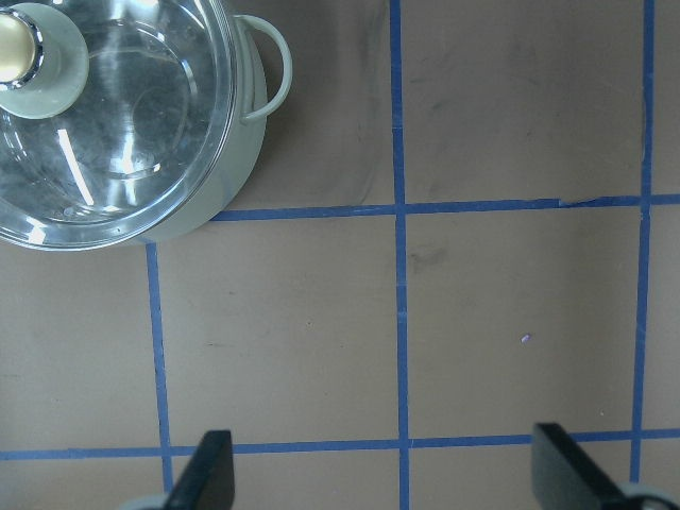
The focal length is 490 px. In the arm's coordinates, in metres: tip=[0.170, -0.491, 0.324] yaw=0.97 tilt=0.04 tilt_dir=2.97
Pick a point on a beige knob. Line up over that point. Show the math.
Beige knob: pixel (17, 45)
Spot straight below the gripper: (361, 294)
Error right in the picture ≈ -0.195 m
Error up in the picture ≈ 0.174 m
Picture right, in the arm's axes = (cos(yaw), sin(yaw)) = (cos(0.97), sin(0.97)) = (0.565, 0.825)
Picture up, in the arm's axes = (-sin(yaw), cos(yaw)) = (-0.825, 0.565)
Move = error right · picture right + error up · picture up = -0.195 · (0.565, 0.825) + 0.174 · (-0.825, 0.565) = (-0.254, -0.063) m
Goal = tip + move = (0.170, -0.491) + (-0.254, -0.063) = (-0.084, -0.554) m
Length of the move = √((-0.254)² + (-0.063)²) = 0.262 m
Lined up already (within 0.02 m)? 0.262 ≥ 0.02, so no
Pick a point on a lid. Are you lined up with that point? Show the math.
Lid: pixel (117, 119)
Spot straight below the gripper: (361, 294)
Error right in the picture ≈ -0.173 m
Error up in the picture ≈ 0.146 m
Picture right, in the arm's axes = (cos(yaw), sin(yaw)) = (cos(0.97), sin(0.97)) = (0.565, 0.825)
Picture up, in the arm's axes = (-sin(yaw), cos(yaw)) = (-0.825, 0.565)
Move = error right · picture right + error up · picture up = -0.173 · (0.565, 0.825) + 0.146 · (-0.825, 0.565) = (-0.218, -0.060) m
Goal = tip + move = (0.170, -0.491) + (-0.218, -0.060) = (-0.048, -0.551) m
Length of the move = √((-0.218)² + (-0.060)²) = 0.226 m
Lined up (within 0.02 m)? 0.226 ≥ 0.02, so no
